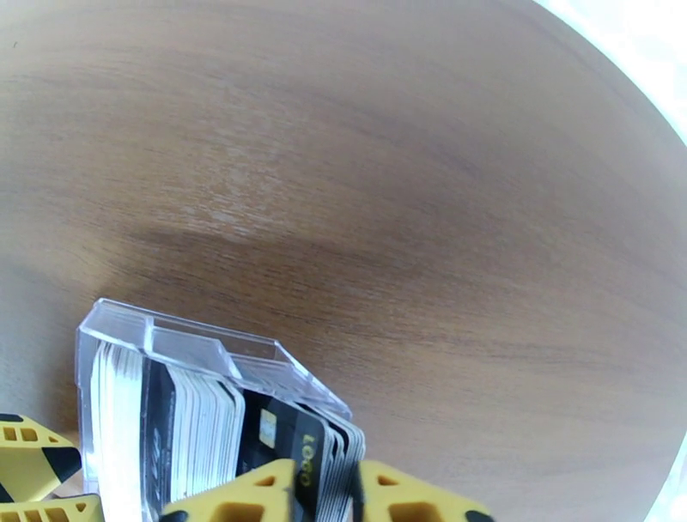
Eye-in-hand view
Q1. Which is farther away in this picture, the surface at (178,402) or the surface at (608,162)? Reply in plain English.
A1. Of the two, the surface at (178,402) and the surface at (608,162), the farther is the surface at (608,162).

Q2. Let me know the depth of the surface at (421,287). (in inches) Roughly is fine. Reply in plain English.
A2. In camera coordinates, the surface at (421,287) has a depth of 7 inches.

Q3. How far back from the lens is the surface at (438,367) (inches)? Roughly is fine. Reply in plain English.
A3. The depth of the surface at (438,367) is 7 inches.

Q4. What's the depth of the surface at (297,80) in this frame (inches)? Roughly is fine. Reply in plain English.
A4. The distance from the camera to the surface at (297,80) is 6 inches.

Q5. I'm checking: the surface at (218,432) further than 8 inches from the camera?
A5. No.

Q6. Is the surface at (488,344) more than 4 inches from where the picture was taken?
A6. Yes.

